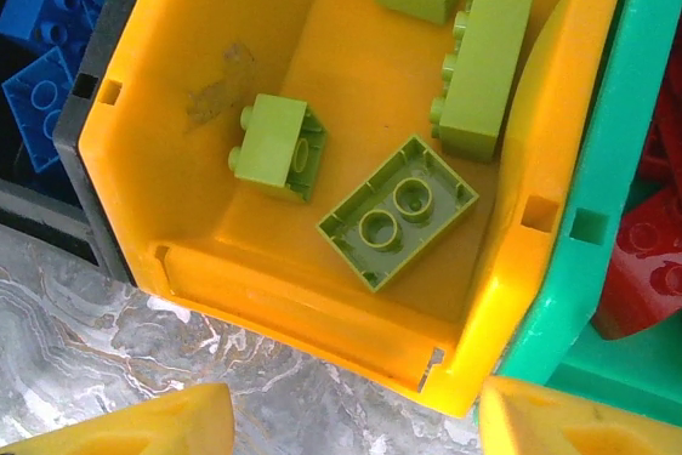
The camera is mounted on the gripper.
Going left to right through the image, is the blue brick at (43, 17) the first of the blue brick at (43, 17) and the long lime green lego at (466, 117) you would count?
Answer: yes
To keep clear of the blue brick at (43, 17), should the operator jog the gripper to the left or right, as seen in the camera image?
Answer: right
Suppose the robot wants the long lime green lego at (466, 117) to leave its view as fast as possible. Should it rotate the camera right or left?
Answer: left
